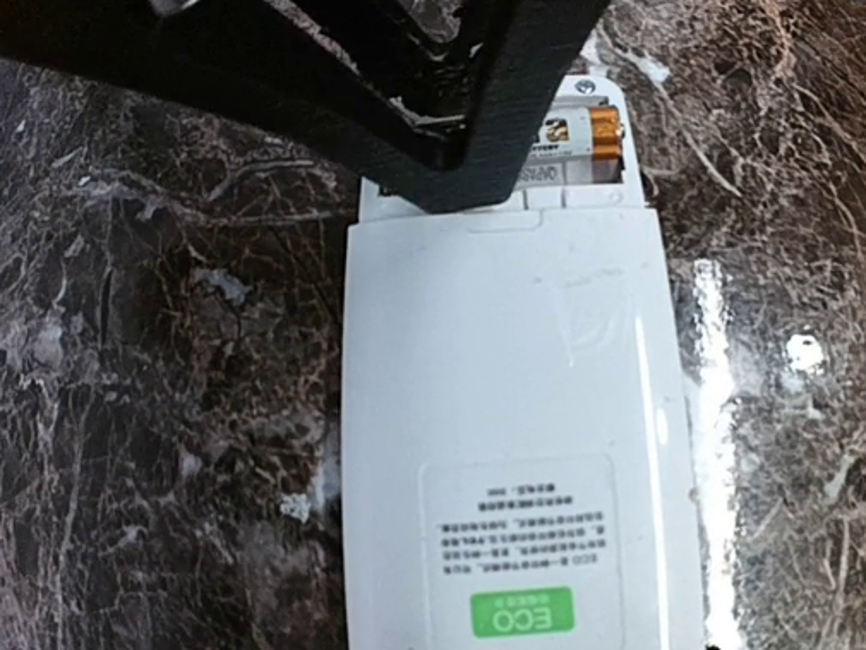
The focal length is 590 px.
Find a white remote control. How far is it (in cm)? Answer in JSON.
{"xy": [510, 474], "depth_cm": 8.6}
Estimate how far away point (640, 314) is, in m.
0.093
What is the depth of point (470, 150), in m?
0.079
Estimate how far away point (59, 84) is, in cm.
12.5
